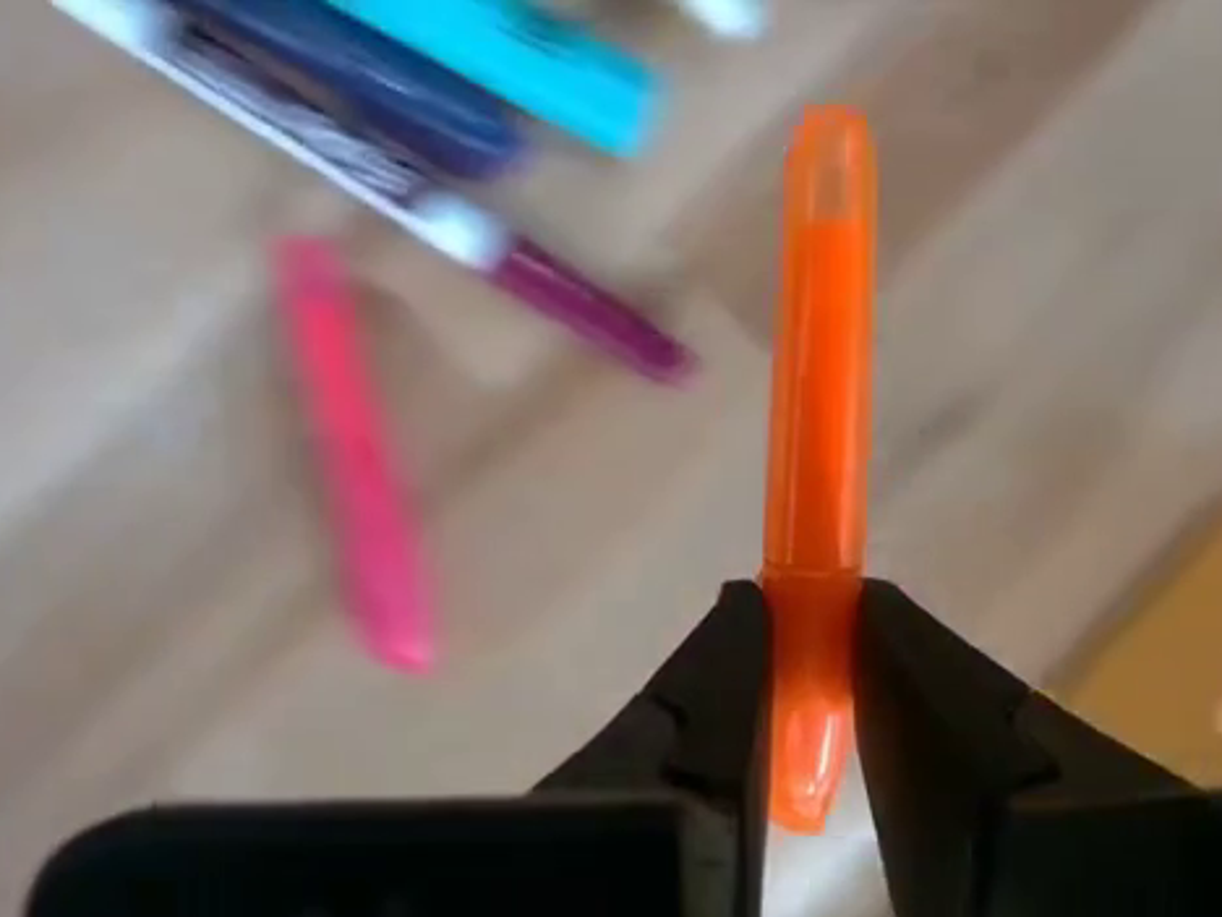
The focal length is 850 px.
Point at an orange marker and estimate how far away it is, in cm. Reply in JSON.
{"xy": [821, 353], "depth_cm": 9.8}
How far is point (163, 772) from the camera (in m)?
0.174
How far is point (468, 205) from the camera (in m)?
0.165
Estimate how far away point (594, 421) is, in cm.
18.7
